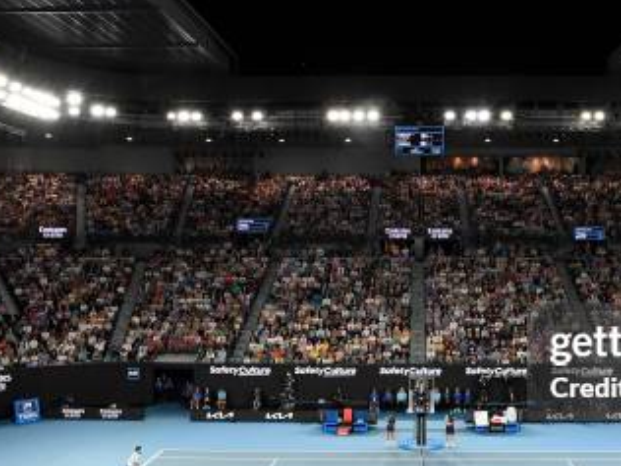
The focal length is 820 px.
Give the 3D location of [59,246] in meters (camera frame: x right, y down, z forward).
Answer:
(-12.89, 0.71, 44.85)

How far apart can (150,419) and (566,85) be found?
1074 inches

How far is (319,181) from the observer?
48456 mm

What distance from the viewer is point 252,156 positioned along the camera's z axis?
5116 cm

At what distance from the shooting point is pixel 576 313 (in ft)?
121

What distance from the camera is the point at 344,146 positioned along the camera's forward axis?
49.9 m

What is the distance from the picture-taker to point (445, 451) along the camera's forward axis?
2719 centimetres

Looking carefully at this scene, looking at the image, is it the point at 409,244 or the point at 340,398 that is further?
the point at 409,244

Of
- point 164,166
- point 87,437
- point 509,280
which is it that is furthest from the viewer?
point 164,166

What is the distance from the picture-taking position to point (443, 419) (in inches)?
1280

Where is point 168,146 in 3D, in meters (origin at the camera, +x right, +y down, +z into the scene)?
(-8.36, -5.17, 50.45)

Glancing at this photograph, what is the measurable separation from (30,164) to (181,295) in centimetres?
1597

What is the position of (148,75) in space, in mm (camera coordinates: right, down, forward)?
(-8469, -8348, 44963)

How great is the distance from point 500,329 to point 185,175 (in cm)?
2226

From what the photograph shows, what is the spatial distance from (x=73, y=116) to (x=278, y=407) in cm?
1590

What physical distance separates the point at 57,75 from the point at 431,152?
19383mm

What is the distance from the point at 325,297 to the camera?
39327 millimetres

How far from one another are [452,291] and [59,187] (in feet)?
75.9

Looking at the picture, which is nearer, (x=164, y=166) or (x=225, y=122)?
(x=225, y=122)

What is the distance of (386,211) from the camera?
151ft

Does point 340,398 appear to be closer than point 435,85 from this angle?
Yes

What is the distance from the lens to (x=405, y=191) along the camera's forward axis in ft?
154

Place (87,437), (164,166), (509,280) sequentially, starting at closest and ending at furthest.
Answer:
(87,437)
(509,280)
(164,166)
